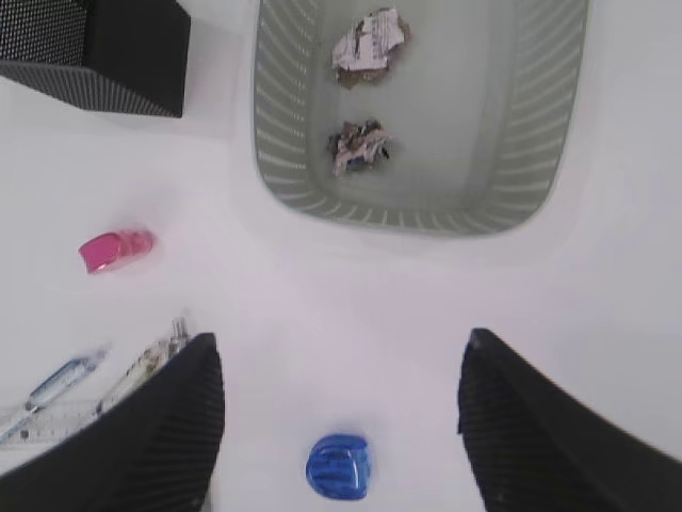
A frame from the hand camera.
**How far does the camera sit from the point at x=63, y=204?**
The depth is 36.6 cm.

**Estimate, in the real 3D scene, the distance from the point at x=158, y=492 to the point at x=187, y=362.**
That's roughly 2.4 cm.

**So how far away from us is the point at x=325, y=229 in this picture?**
It's about 34.9 cm away.

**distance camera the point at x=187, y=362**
It's 9.9 cm away.

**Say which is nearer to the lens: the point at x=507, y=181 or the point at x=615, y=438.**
The point at x=615, y=438.

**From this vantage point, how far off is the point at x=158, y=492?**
8.0 cm, roughly.

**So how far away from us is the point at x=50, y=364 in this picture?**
About 36.6 cm from the camera.

